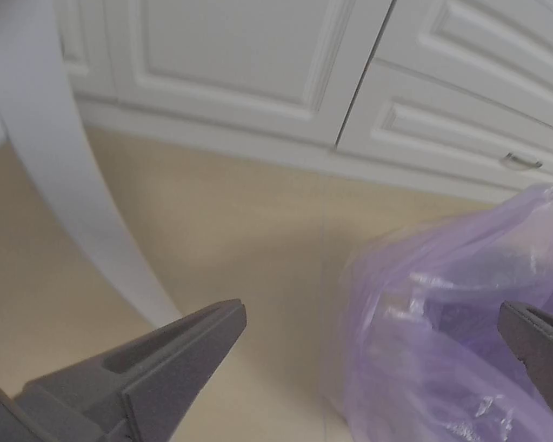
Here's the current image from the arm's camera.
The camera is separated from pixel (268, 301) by 41.0 centimeters.
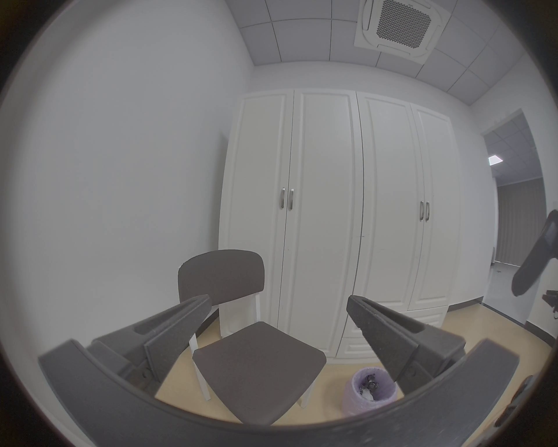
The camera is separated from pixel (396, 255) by 68.6 centimeters.
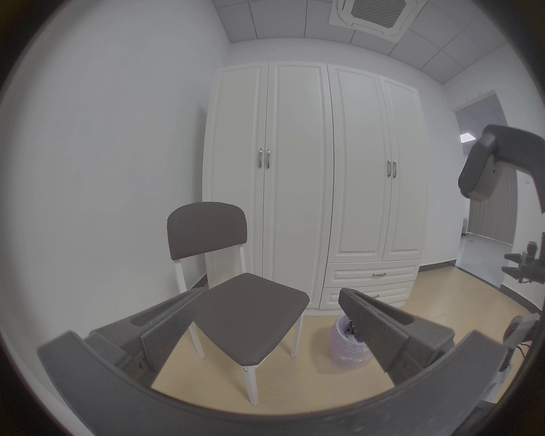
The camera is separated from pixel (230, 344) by 31.5 centimeters.
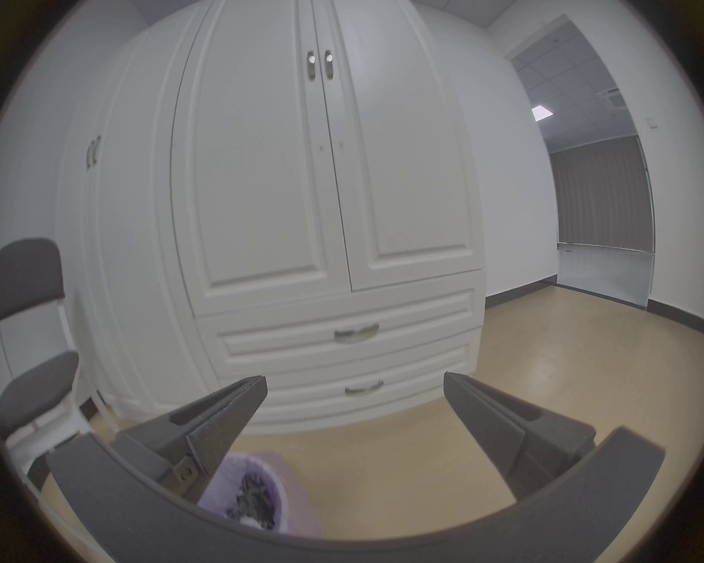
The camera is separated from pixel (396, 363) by 50.4 centimeters.
